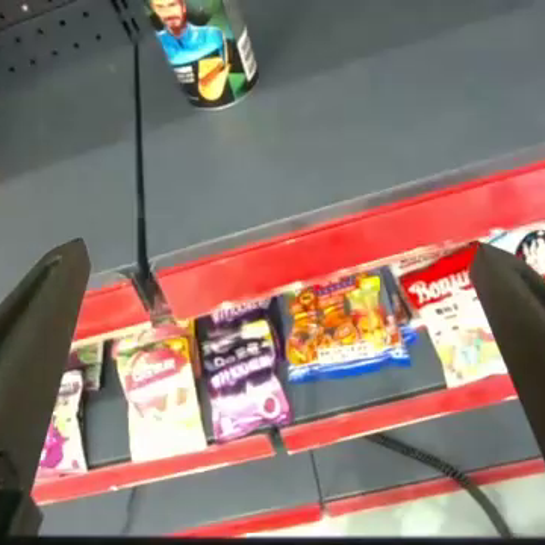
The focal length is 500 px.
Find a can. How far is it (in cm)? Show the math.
Position in the image: (202, 29)
Edge pixels: (167, 59), (246, 33)
Apparent size = √((246 − 167)² + (59 − 33)²) = 83 px
Real size ≈ 6.3 cm
Distance from the camera = focal length × real size / apparent size = 500 × 6.3 / 83 = 38.0 cm
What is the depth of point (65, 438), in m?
0.714
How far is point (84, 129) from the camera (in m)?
0.442
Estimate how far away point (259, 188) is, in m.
0.340
